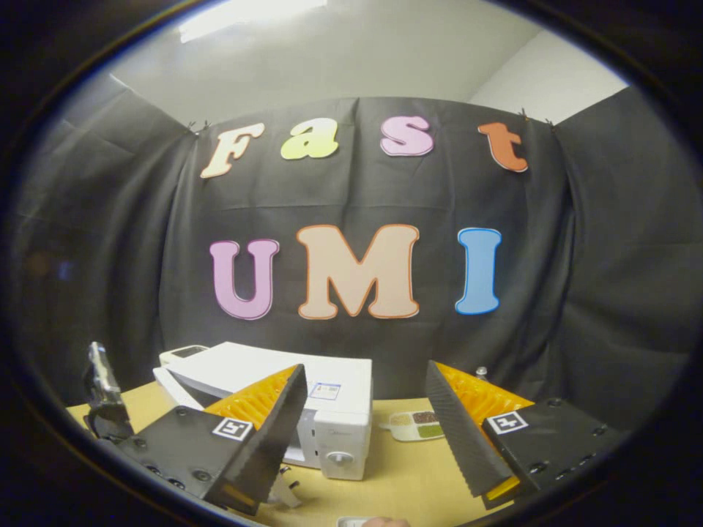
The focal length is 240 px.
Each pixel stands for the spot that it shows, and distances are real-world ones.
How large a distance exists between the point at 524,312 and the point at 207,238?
117.0 centimetres

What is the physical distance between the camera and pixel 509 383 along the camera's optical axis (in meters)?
0.620

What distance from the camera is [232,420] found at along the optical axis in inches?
2.57

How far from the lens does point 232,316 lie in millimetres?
724

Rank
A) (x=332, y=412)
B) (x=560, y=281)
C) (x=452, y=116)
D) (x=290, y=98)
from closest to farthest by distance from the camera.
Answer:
(x=332, y=412), (x=560, y=281), (x=452, y=116), (x=290, y=98)

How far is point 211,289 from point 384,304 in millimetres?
608

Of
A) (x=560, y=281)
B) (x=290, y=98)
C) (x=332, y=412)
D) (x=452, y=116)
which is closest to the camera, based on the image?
(x=332, y=412)

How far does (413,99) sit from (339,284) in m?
0.909

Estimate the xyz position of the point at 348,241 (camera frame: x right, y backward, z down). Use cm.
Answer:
(-1.0, -70.3, -7.4)

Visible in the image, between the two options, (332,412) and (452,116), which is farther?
(452,116)

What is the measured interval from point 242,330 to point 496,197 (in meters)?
1.009

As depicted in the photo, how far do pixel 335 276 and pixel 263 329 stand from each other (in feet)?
1.039

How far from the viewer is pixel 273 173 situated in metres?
0.757

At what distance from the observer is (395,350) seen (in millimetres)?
663

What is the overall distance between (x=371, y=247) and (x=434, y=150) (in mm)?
458

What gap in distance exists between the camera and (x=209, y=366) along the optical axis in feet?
1.285

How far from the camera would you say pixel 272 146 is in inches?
30.41

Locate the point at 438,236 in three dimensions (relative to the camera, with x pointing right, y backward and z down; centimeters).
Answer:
(26.2, -67.2, -9.6)

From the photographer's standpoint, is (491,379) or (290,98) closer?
(491,379)

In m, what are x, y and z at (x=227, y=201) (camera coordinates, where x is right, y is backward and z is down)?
(-0.468, -0.764, -0.264)

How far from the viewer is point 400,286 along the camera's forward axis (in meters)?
0.673

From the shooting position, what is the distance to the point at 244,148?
789 mm
